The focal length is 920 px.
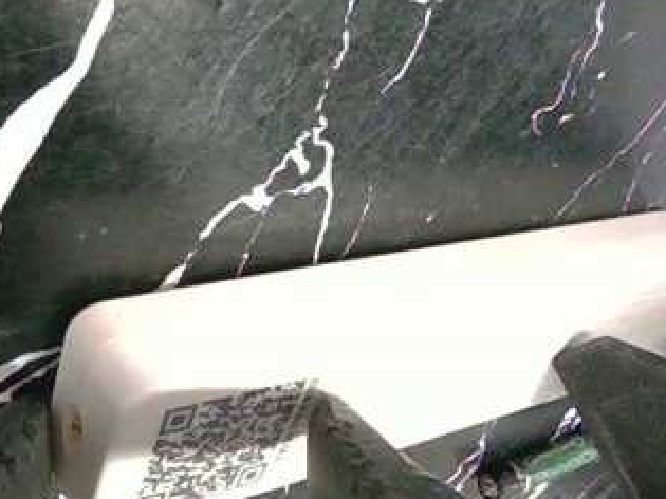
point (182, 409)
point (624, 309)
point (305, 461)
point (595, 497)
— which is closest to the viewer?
point (182, 409)

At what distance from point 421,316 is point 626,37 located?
5.9cm

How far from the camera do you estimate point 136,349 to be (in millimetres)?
124

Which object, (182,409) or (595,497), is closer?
(182,409)

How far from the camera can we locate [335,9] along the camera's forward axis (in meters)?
0.123

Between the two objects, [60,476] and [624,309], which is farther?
[624,309]

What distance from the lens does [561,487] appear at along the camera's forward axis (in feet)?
1.081

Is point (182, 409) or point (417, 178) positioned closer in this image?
point (182, 409)

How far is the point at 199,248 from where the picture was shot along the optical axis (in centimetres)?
13.9

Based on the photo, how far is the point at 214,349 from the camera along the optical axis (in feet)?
0.425

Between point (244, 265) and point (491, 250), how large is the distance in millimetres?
52

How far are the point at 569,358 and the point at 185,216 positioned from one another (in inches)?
3.63

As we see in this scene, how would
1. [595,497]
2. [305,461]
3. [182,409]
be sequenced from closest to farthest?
1. [182,409]
2. [305,461]
3. [595,497]

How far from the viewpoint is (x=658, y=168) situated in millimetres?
205

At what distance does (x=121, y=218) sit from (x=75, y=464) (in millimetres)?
38

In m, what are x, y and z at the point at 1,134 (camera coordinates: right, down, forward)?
(-0.040, -0.014, 0.105)

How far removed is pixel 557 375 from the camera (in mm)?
194

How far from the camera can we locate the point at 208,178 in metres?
0.131

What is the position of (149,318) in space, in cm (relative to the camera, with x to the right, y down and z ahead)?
(-2.7, 1.0, 12.9)

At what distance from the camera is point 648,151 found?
197 millimetres

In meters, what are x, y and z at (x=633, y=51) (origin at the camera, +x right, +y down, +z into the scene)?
(0.051, -0.034, 0.170)

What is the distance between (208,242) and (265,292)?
0.040 ft
